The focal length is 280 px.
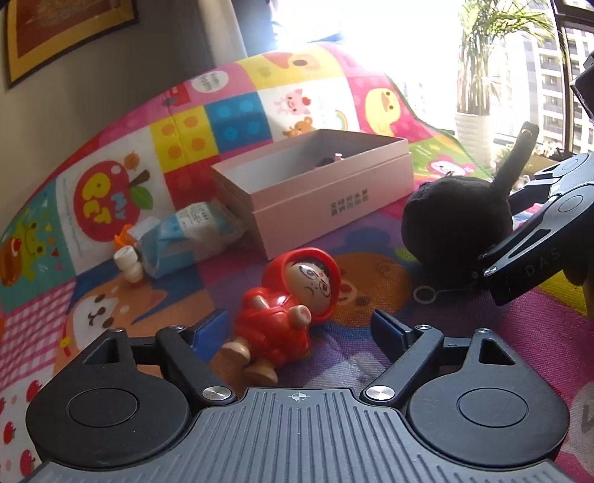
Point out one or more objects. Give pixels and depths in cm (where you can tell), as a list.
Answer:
- blue-white pouch [186,238]: 26.8 cm
- red-hooded doll [290,308]: 14.4 cm
- cord [423,295]
- plush [457,223]: 15.7 cm
- colourful play mat [111,297]: 27.0 cm
- pink box [316,186]: 25.6 cm

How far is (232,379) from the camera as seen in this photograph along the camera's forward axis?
6.24 inches

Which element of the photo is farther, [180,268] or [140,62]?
[140,62]

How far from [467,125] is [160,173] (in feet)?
5.381

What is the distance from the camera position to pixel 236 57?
24.16 inches

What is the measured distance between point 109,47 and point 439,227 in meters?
1.411

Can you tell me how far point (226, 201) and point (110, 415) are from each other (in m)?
0.311

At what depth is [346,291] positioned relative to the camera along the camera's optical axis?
206 mm

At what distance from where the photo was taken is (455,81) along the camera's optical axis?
1.341 metres

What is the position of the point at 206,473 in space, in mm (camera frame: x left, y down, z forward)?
(16, 41, 35)

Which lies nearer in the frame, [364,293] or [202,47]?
[364,293]

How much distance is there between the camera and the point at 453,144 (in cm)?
56.8

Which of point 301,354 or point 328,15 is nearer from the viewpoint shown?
point 301,354

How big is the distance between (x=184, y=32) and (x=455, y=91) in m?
1.626

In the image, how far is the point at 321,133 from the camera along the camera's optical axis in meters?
0.438

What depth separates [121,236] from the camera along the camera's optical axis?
0.346 m

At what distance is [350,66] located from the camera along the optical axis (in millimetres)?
511

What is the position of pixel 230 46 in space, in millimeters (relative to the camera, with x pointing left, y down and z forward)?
(180, -535, 591)
